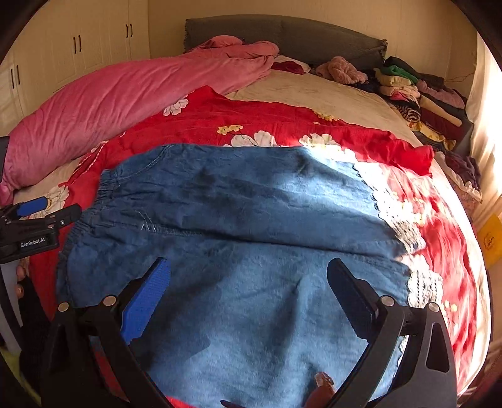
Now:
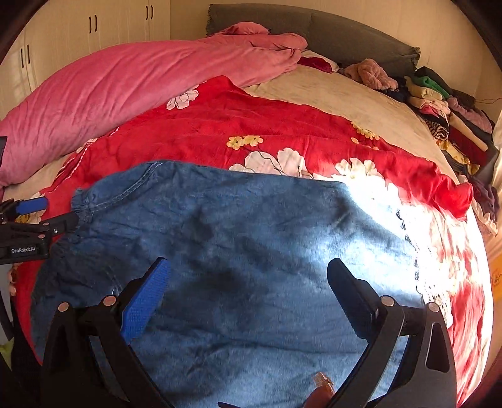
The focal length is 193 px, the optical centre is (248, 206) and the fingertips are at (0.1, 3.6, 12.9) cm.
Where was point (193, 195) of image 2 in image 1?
[199, 159]
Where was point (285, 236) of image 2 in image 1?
[262, 179]
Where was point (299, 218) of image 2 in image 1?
[271, 169]
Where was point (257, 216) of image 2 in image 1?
[243, 169]
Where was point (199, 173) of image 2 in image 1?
[200, 149]
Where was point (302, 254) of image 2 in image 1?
[276, 187]
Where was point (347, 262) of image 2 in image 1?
[310, 192]
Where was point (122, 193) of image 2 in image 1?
[144, 168]
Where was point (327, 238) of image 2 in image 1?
[293, 179]
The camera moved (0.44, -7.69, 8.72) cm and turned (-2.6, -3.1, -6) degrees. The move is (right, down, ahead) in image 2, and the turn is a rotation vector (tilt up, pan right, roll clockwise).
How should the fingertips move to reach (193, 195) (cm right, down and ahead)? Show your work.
Same point in image 1: (199, 159)
Lens distortion: small
With the camera's turn undone = (199, 159) rotated by (2.6, 3.1, 6) degrees = (215, 146)
Parallax in y = 146 - 195 = -49 px
Pixels from centre = 146 - 206 = -60 px
Depth = (focal length * move down - pixels from centre * move ahead) / parallax = (193 * (-7.69) - (-60) * 8.72) / (-49) = (-1484.17 - (-523.2)) / (-49) = -960.97 / (-49) = 19.6 cm
Right of the camera ≈ -5.8 cm
Down from the camera ≈ -1.2 cm
Offset = (right, down, depth) - fingertips = (-5.8, -1.2, 19.6) - (0.1, 3.6, 12.9) = (-5.9, -4.8, 6.7) cm
Between the fingers? no
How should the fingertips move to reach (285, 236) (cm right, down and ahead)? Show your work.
Same point in image 1: (262, 179)
Lens distortion: small
With the camera's turn undone = (262, 179) rotated by (2.6, 3.1, 6) degrees = (276, 172)
Parallax in y = 172 - 236 = -64 px
Pixels from centre = 172 - 206 = -34 px
Depth = (focal length * move down - pixels from centre * move ahead) / parallax = (193 * (-7.69) - (-34) * 8.72) / (-64) = (-1484.17 - (-296.48)) / (-64) = -1187.69 / (-64) = 18.6 cm
Right of the camera = (x - centre x) * depth / focal length = (285 - 248) * 18.6 / 193 = 3.6 cm
Down from the camera = (y - centre y) * depth / focal length = (236 - 206) * 18.6 / 193 = 2.9 cm
Offset = (right, down, depth) - fingertips = (3.6, 2.9, 18.6) - (0.1, 3.6, 12.9) = (3.5, -0.7, 5.7) cm
Between the fingers? no
